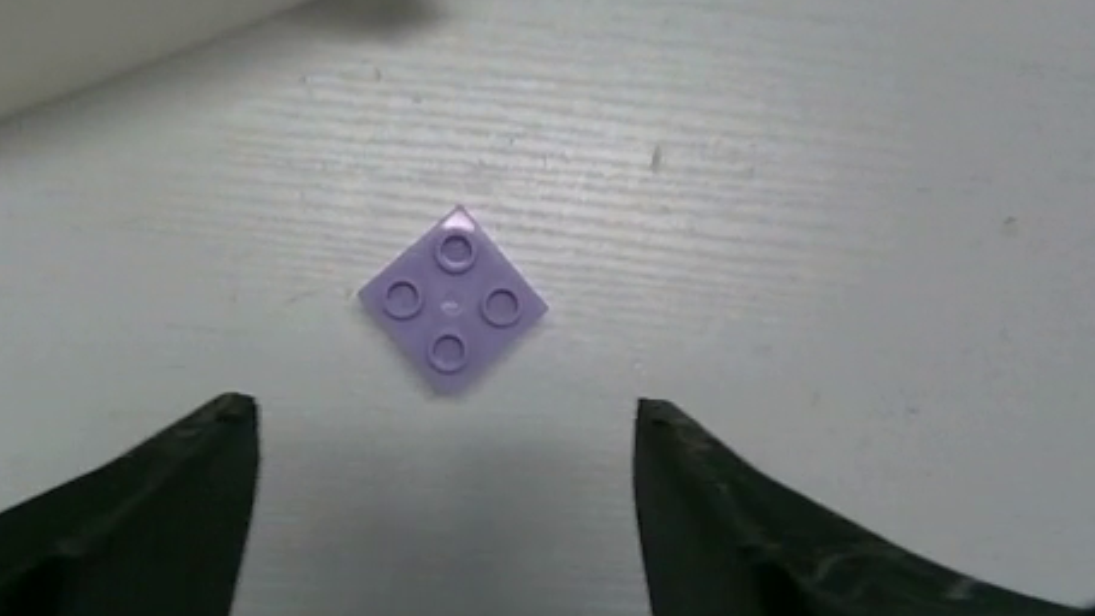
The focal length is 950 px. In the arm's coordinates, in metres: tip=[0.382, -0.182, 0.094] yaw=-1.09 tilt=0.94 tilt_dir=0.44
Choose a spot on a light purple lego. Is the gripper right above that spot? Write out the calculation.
Light purple lego: at (453, 301)
Going straight down, the gripper lands at: (440, 398)
Offset right in the picture ≈ 0.004 m
Offset up in the picture ≈ 0.024 m
Picture right, in the arm's axes = (cos(yaw), sin(yaw)) = (cos(-1.09), sin(-1.09)) = (0.462, -0.887)
Picture up, in the arm's axes = (-sin(yaw), cos(yaw)) = (0.887, 0.462)
Move = offset right × picture right + offset up × picture up = 0.004 × (0.462, -0.887) + 0.024 × (0.887, 0.462) = (0.023, 0.008) m
Target = tip + move = (0.382, -0.182) + (0.023, 0.008) = (0.405, -0.174) m
Distance to move = √(0.023² + 0.008²) = 0.024 m
Lined up (within 0.02 m)? 0.024 ≥ 0.02, so no
